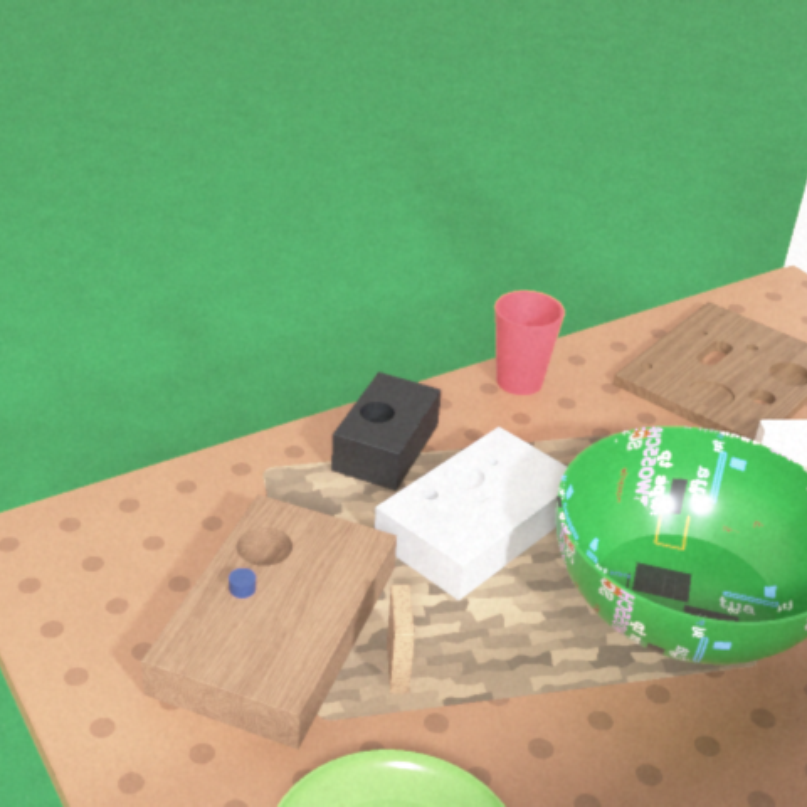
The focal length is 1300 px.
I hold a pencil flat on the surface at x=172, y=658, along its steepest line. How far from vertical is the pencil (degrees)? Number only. 90
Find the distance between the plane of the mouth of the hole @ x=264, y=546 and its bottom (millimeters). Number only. 20
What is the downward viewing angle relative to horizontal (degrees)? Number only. 37
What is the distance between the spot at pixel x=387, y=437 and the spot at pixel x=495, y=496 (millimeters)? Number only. 116
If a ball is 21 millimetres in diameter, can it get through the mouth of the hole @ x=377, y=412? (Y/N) Y.
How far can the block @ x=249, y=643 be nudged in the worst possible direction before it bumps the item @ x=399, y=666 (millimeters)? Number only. 23
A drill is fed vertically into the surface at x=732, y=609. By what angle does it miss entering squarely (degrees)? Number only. 0
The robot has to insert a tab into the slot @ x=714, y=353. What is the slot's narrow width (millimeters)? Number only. 22
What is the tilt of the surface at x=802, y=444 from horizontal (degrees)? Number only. 90
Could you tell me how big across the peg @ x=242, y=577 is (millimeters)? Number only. 21
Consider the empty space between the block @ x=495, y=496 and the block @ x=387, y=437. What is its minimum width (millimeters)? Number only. 32
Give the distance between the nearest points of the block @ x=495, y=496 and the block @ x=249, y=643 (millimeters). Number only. 11
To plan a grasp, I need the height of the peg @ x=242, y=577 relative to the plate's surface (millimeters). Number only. 12
